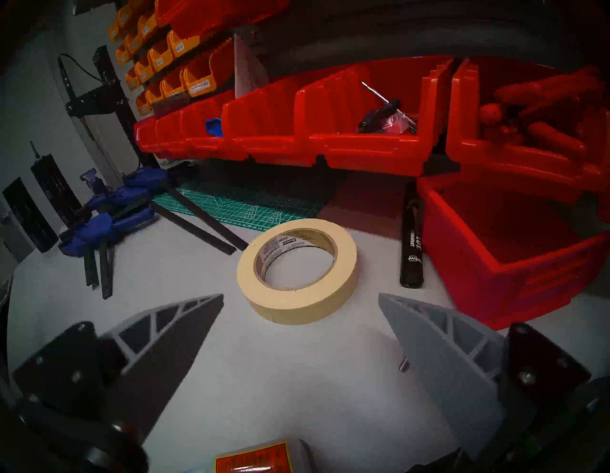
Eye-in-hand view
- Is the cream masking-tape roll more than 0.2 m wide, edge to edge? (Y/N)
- N.
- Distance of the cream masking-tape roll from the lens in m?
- 0.176 m.
